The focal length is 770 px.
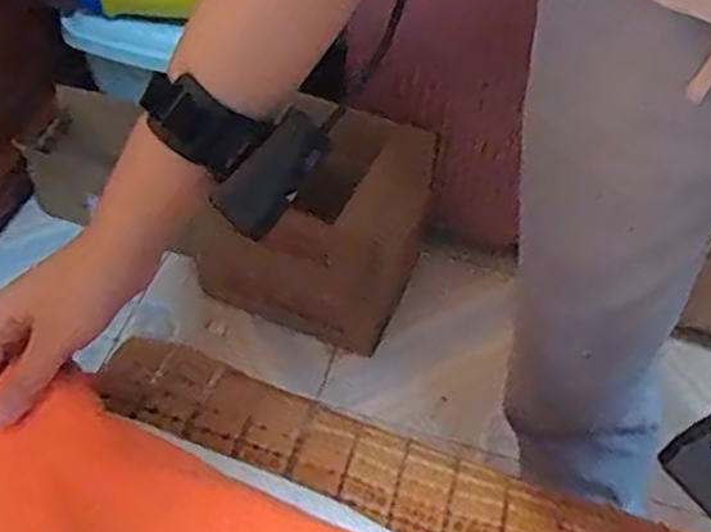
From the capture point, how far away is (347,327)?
1114 millimetres

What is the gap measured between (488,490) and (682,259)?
0.227 m

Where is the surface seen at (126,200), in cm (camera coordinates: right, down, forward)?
(-12.4, -3.7, 41.6)

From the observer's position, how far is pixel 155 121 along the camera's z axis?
1.305ft

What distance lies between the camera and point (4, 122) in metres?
1.119

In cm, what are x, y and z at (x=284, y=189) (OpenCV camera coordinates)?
(-3.9, -4.4, 42.3)

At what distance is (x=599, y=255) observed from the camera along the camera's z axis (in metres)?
0.575

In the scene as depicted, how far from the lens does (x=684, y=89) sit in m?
0.443

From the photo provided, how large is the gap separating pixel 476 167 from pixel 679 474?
799mm

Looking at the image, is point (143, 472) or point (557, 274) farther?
point (557, 274)

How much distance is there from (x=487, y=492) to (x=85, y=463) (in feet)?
0.772

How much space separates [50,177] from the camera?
1.220 meters

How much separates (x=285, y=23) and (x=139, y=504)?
0.870ft

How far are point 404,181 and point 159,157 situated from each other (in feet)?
2.189

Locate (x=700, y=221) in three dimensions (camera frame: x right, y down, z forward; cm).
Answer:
(24.1, -3.3, 54.6)

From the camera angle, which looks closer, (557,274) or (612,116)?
(612,116)

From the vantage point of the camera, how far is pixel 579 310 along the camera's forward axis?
0.616m

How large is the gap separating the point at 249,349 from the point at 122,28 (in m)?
0.496

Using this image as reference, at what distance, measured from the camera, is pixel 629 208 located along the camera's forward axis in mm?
532

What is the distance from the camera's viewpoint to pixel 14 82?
3.607 ft
